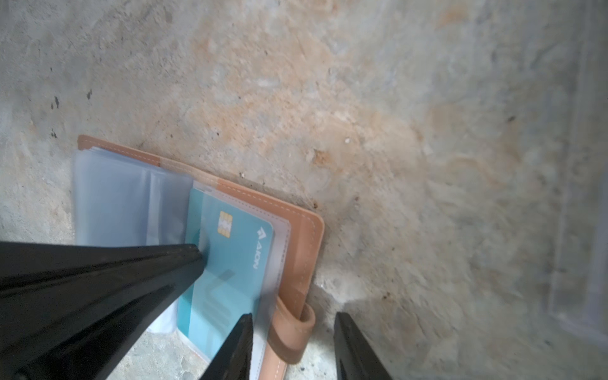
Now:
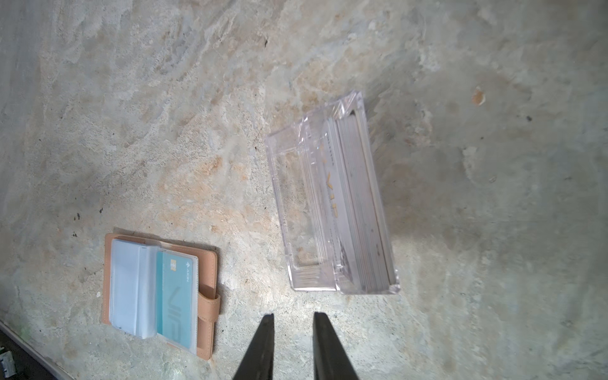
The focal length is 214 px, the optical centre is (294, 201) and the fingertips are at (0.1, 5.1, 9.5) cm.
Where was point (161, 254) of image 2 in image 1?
[199, 195]
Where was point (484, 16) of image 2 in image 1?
out of view
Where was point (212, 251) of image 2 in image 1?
[312, 215]
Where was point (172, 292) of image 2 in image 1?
[217, 277]
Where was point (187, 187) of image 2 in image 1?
[260, 49]
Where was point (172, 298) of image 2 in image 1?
[214, 287]
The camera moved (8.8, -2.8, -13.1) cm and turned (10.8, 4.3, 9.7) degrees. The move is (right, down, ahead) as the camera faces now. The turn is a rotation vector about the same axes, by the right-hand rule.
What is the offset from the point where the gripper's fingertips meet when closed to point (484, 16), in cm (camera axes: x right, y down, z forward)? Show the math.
Same point in image 1: out of view, so can't triangulate
Depth by eye ≈ 15.2 cm
Right of the camera ≈ 13.5 cm
Down from the camera ≈ -12.3 cm
Offset = (right, down, depth) - fingertips = (13.5, -12.3, 15.2) - (0.1, 5.1, 9.5) = (13.4, -17.4, 5.7) cm
Is that point where the fingertips would close? no
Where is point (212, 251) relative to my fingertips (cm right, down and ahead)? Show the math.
Same point in image 1: (312, 215)
Lens distortion: small
Corrected for the turn = (312, 215) rotated by (-10.8, -4.3, -9.7) degrees = (302, 254)
Parallax in x = 302 - 212 = 90 px
Pixels from centre = 302 - 294 = 8 px
Depth = (focal length · move right - pixels from centre · move ahead) / parallax = (214 · 8.8 - 8 · (-13.1)) / 90 = (1883.2 - (-104.8)) / 90 = 1988 / 90 = 22.1 cm
Right of the camera ≈ -8.5 cm
Down from the camera ≈ 4.8 cm
Offset = (right, down, depth) - fingertips = (-8.5, 4.8, 22.1) - (0.1, 5.1, 9.5) = (-8.6, -0.3, 12.6) cm
Is that point where the fingertips would close? no
